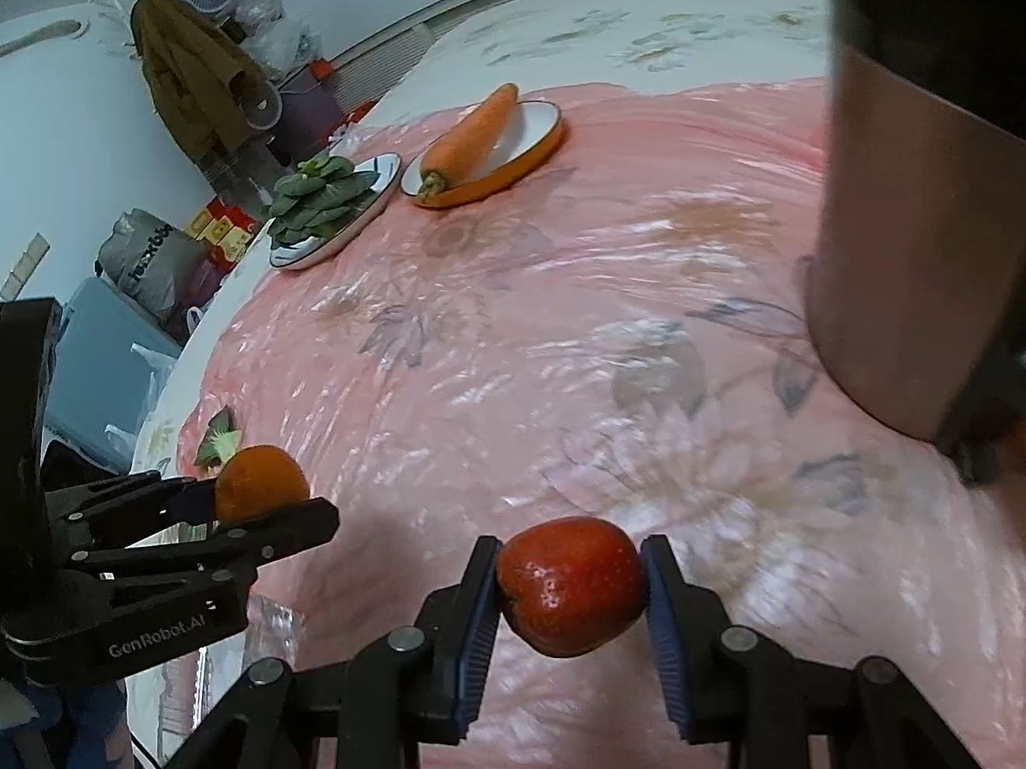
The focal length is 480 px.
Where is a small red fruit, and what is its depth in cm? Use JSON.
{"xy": [569, 577], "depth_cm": 9.8}
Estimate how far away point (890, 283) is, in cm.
14.3
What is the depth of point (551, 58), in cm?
53.3
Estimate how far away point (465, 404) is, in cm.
25.8
